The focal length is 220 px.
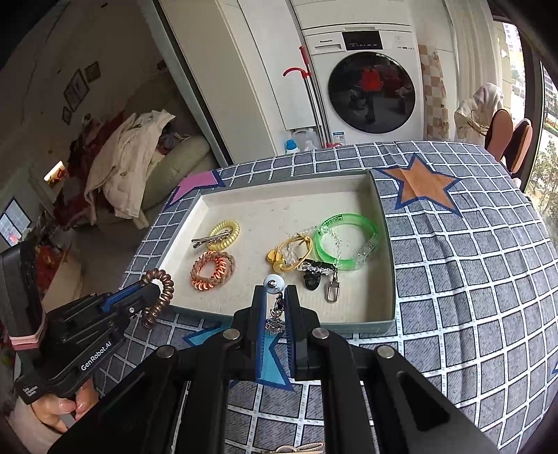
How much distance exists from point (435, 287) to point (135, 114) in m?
1.527

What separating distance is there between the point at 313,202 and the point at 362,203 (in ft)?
0.231

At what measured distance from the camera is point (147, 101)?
43.06 inches

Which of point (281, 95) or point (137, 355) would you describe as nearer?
point (137, 355)

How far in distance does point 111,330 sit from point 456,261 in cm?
32.7

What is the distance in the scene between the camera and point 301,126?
3.893 feet

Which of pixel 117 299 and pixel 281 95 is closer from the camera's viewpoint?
pixel 117 299

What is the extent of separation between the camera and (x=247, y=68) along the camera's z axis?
716 mm

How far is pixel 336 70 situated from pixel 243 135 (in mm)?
608

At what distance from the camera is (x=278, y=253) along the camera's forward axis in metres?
0.248

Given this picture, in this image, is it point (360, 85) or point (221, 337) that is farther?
point (360, 85)

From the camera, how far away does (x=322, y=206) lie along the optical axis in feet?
0.962

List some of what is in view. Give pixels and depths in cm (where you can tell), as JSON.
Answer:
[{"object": "green bangle", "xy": [345, 240]}, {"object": "white bead", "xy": [273, 283], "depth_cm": 12.0}, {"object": "orange braided tie", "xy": [212, 269]}, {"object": "grey checked cloth", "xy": [470, 279]}, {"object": "black keyring clasp", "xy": [314, 275]}]

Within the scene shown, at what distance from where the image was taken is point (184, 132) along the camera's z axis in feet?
3.551

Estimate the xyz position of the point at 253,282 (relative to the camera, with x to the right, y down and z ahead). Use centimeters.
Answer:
(-2.3, 5.1, 24.5)

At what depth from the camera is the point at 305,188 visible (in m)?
0.313

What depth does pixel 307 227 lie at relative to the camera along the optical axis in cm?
27.6

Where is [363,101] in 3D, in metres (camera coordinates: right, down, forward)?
(0.486, -0.734, 0.905)
